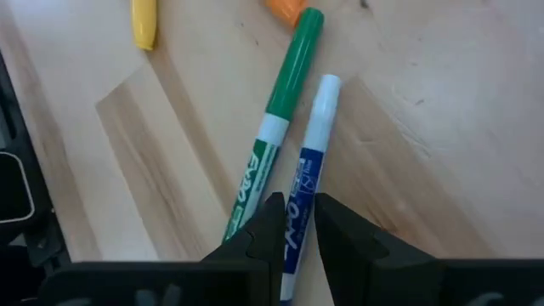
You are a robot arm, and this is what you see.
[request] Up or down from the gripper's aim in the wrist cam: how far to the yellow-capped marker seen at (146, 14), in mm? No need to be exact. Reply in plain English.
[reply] Target offset 74 mm up.
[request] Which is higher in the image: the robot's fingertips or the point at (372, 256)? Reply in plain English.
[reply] The robot's fingertips are higher in the image.
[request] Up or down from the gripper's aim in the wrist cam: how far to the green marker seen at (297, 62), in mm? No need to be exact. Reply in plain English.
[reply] Target offset 51 mm up.
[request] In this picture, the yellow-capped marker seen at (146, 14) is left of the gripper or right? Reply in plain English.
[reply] Should be left.
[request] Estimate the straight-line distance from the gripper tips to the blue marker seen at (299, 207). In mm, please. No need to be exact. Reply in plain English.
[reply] Close to 3 mm.
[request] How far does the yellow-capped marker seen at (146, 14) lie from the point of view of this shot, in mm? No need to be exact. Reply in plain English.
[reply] Around 141 mm.
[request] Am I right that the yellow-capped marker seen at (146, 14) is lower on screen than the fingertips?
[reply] No.
